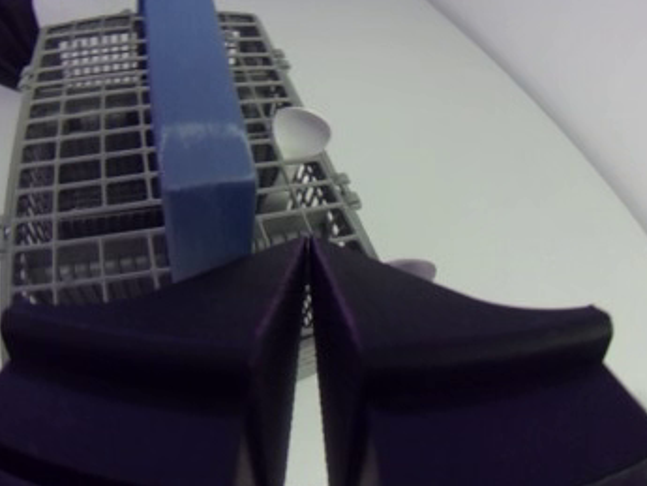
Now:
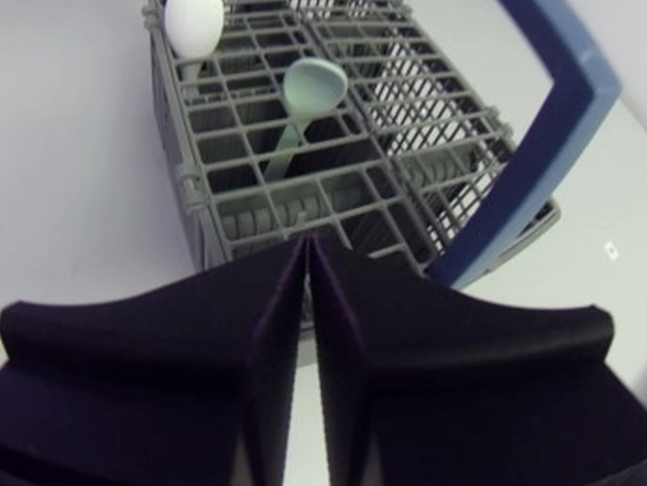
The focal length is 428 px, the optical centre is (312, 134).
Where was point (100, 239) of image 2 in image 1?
out of view
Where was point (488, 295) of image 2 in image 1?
hidden
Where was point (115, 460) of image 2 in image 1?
on the gripper
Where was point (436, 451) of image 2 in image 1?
on the gripper
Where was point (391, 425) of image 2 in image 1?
on the gripper
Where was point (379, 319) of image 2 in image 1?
on the gripper
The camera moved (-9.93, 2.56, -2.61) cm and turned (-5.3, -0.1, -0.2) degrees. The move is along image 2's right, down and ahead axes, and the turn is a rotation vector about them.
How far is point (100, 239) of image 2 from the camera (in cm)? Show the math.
Same point in image 1: out of view, so can't triangulate
Depth ≈ 23.4 cm
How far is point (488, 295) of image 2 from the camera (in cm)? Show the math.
Same point in image 1: hidden, so can't triangulate
Depth ≈ 26.7 cm
